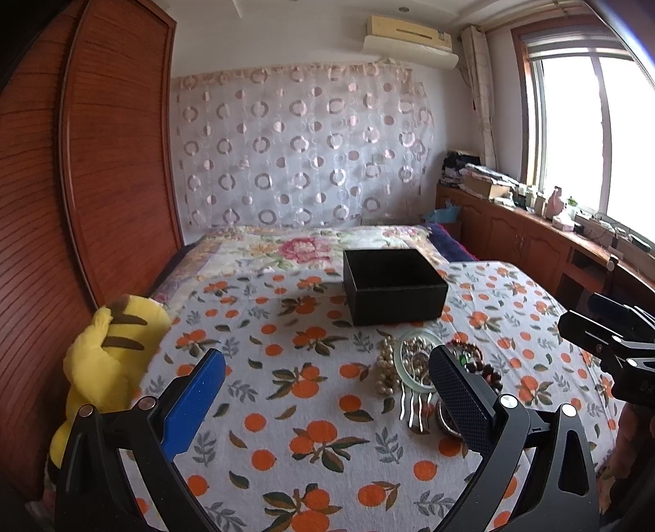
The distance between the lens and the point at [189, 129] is one hundred sixty-seven centimetres.
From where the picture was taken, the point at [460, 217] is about one hundred eighty-six centimetres away.
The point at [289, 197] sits two hundred ten centimetres from the camera.
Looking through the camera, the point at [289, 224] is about two hundred twenty-one centimetres away.
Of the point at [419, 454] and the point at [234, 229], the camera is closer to the point at [419, 454].
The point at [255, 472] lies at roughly sixteen centimetres from the camera.
